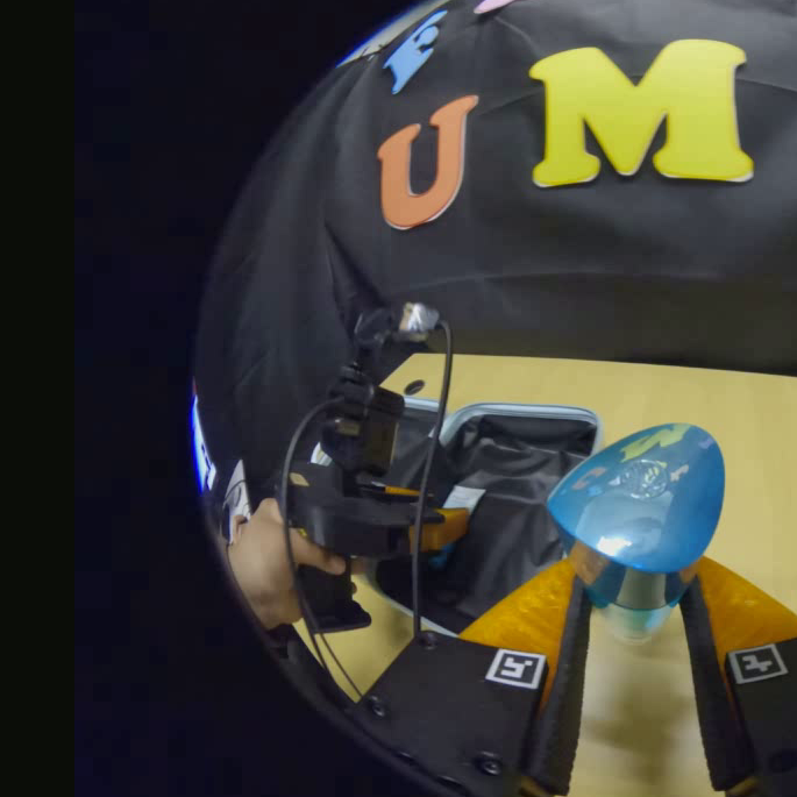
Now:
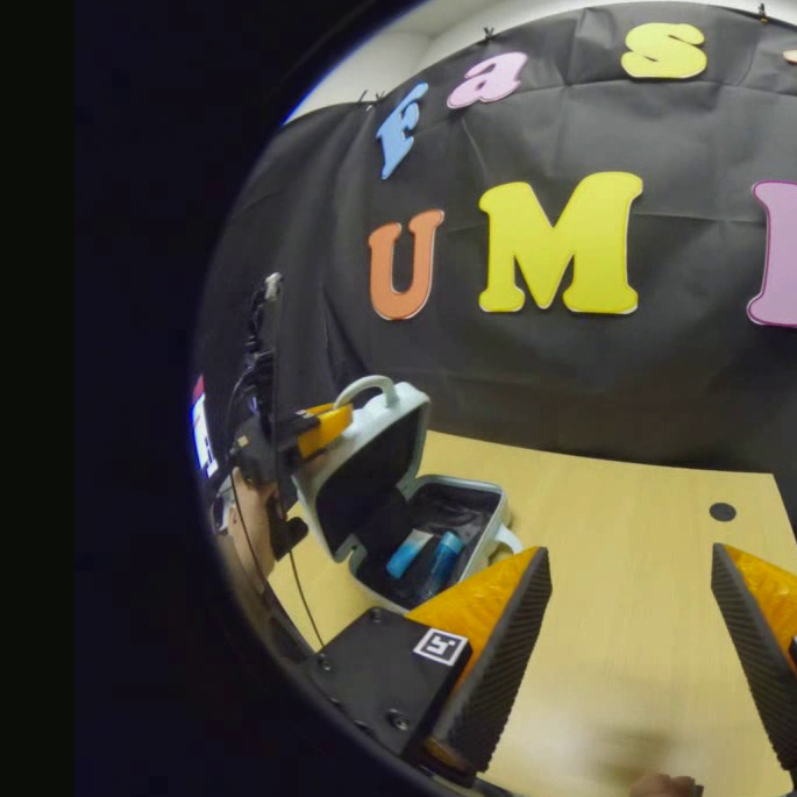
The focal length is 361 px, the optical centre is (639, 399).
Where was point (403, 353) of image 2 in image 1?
[424, 264]
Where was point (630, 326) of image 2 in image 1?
[742, 198]
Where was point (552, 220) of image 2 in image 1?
[633, 79]
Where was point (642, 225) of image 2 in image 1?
[748, 92]
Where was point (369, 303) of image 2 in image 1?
[380, 217]
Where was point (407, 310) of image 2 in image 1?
[431, 210]
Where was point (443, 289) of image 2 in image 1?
[480, 174]
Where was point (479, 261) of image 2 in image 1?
[532, 131]
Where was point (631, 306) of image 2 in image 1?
[745, 173]
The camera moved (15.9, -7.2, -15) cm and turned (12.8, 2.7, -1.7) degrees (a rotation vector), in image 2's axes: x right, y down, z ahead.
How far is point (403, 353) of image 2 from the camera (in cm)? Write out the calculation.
Same point in image 1: (424, 264)
Lens distortion: too large to triangulate
Estimated depth ~ 88.0 cm
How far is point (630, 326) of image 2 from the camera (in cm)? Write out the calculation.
Same point in image 1: (742, 198)
Lens distortion: too large to triangulate
Estimated depth ~ 69.6 cm
